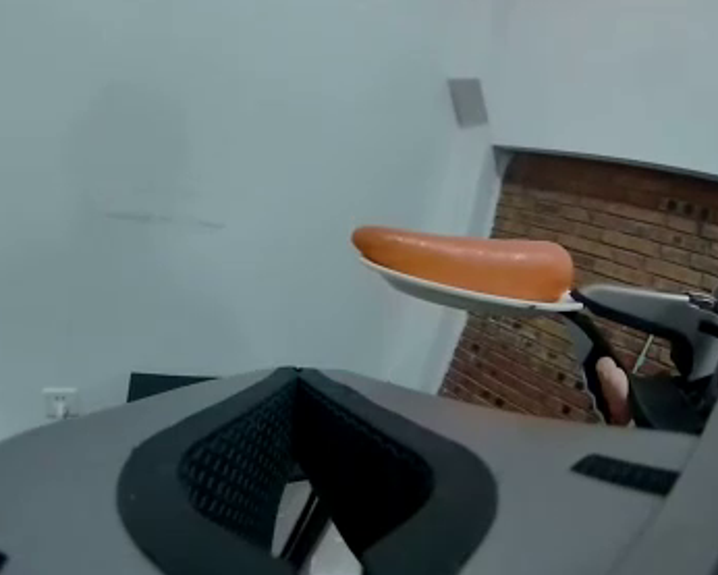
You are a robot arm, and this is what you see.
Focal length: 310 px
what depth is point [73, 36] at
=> roughly 12.1 in
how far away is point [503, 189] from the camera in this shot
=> roughly 55.3 in
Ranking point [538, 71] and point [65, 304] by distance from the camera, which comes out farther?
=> point [538, 71]
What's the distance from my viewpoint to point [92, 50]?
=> roughly 13.7 in
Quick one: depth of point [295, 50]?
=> roughly 25.6 in
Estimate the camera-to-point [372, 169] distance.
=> roughly 39.6 in
